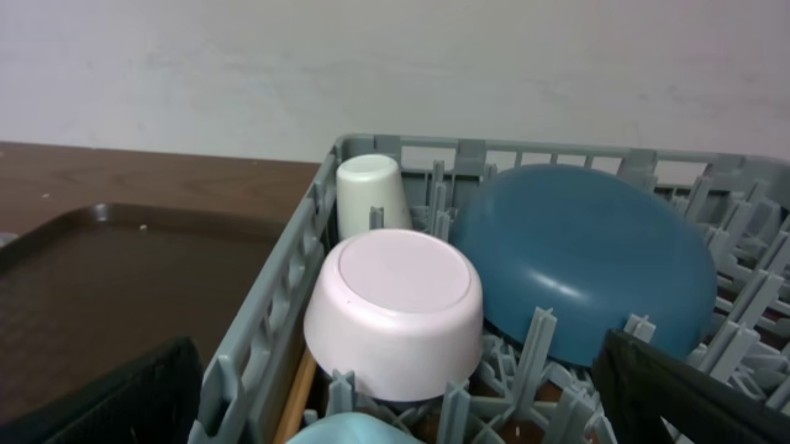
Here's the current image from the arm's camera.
The bowl at <580, 247> sits on which side of the fingers, left or right? Answer in a sentence. -> Aligning the TCP with the bowl at <580, 247> requires a shift to the right.
tcp to the bowl at <580, 247> along the approach axis, how far
Report lengths in cm. No need to be exact. Answer in a sentence. -> The along-axis distance from the fingertips to the bowl at <580, 247> works out to 16 centimetres.
